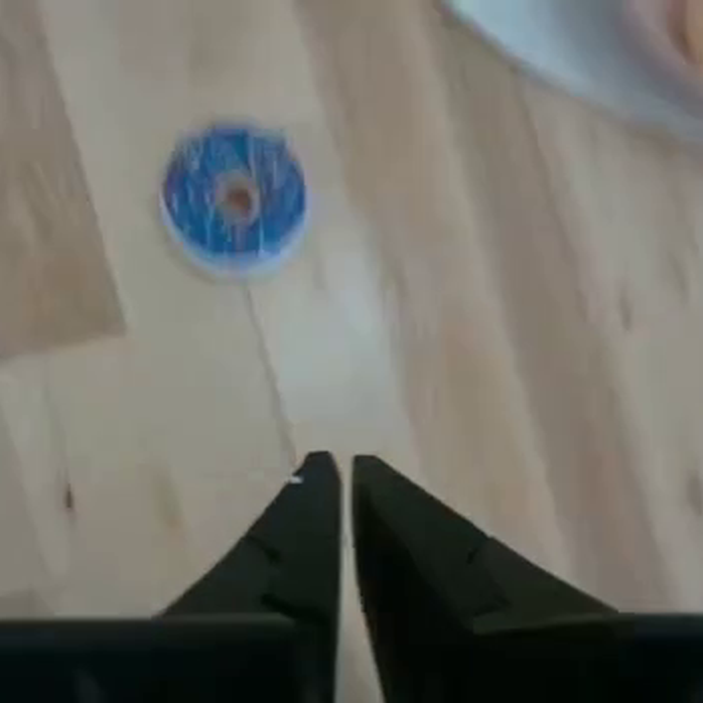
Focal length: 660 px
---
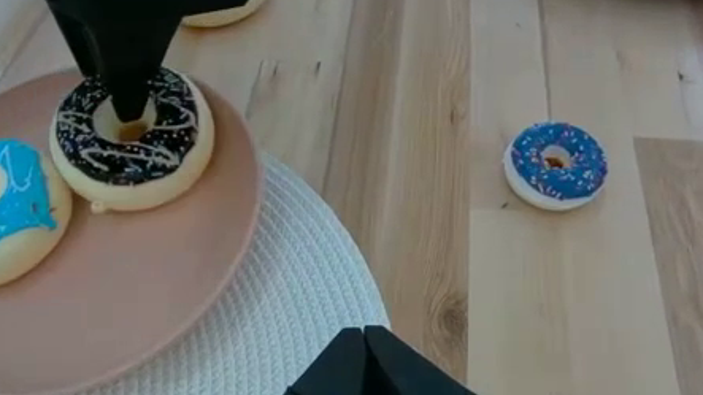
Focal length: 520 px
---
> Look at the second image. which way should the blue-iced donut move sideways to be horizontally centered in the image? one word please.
Left.
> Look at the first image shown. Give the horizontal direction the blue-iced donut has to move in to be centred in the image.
Right.
